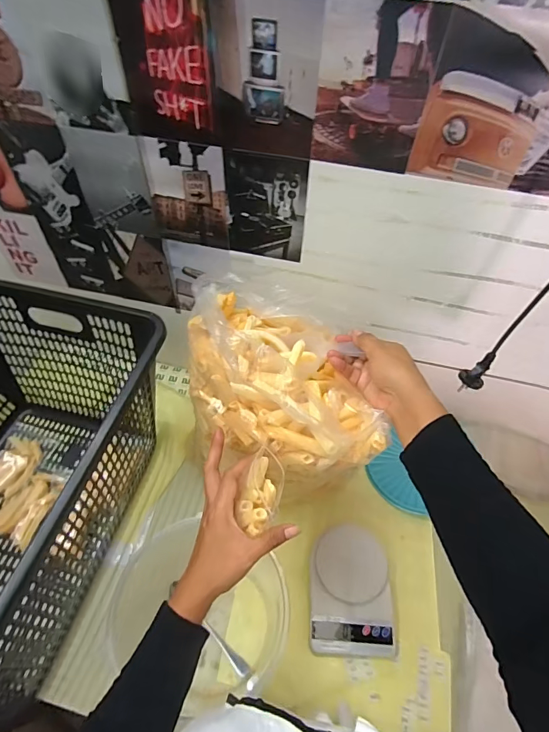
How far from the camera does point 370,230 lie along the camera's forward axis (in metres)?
0.562

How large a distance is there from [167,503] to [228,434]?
0.327 meters

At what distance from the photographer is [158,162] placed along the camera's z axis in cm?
55.7

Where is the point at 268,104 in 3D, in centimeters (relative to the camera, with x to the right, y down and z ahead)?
(-0.7, -30.7, 46.5)

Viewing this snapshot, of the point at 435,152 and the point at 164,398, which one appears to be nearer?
the point at 435,152

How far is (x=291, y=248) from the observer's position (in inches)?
24.10

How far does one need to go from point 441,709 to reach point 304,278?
0.664 meters

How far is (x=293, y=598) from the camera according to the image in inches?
25.34

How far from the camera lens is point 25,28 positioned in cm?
46.2

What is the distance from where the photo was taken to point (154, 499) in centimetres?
74.6

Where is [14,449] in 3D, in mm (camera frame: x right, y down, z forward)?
(-512, 164, 780)

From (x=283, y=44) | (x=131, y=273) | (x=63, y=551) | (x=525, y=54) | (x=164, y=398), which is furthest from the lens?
(x=164, y=398)

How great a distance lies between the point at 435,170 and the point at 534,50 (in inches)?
5.12

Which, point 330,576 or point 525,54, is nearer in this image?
point 525,54

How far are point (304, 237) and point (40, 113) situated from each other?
0.399 meters

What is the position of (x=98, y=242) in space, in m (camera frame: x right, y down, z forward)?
(-0.315, -0.221, 0.708)

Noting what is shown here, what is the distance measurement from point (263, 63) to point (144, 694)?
64.9 centimetres

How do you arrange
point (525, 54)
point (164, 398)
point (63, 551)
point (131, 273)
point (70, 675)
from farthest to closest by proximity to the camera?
point (164, 398) > point (131, 273) > point (70, 675) > point (63, 551) > point (525, 54)

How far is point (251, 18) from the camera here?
0.406m

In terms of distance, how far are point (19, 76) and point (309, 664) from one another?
0.915 m

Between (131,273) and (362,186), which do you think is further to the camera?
(131,273)

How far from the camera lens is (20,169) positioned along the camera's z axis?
0.623m

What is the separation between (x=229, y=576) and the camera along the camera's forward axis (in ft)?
1.282
